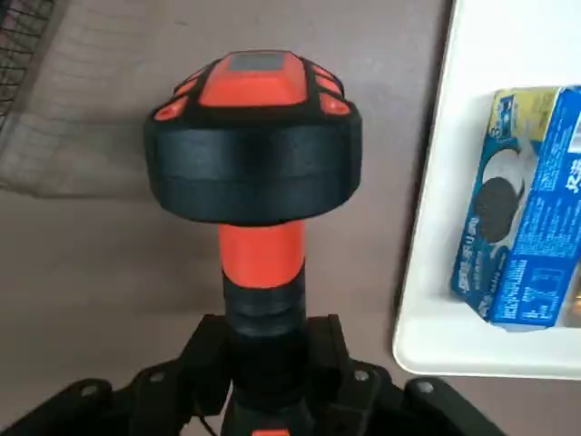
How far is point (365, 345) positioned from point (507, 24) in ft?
0.968

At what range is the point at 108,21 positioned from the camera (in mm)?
252

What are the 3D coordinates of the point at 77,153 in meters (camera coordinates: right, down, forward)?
(-0.175, -0.056, 0.283)

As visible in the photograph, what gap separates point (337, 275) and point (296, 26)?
207mm

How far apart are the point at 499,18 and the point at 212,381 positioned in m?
0.301

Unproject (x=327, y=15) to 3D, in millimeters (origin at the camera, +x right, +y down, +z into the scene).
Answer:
(25, -149, 252)

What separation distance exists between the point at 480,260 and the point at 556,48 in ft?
0.552

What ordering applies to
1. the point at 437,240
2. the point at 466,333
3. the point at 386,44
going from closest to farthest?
the point at 386,44
the point at 437,240
the point at 466,333

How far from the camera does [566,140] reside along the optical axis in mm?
229

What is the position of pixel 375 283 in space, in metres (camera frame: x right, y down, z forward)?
(0.076, 0.057, 0.325)

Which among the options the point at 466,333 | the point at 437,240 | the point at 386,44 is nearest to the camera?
the point at 386,44

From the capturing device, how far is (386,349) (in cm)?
35.0

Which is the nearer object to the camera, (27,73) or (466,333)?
(27,73)

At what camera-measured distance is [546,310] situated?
0.881 feet

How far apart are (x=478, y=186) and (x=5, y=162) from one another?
38.9 cm

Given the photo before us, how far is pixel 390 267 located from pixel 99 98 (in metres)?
0.280

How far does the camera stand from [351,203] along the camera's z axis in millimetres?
300

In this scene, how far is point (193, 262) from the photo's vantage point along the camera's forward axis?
1.037 feet

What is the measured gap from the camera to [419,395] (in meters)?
0.092

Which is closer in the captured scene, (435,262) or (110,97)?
(110,97)

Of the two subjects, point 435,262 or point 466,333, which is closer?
point 435,262

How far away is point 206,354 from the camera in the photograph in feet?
0.369

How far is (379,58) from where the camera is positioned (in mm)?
262
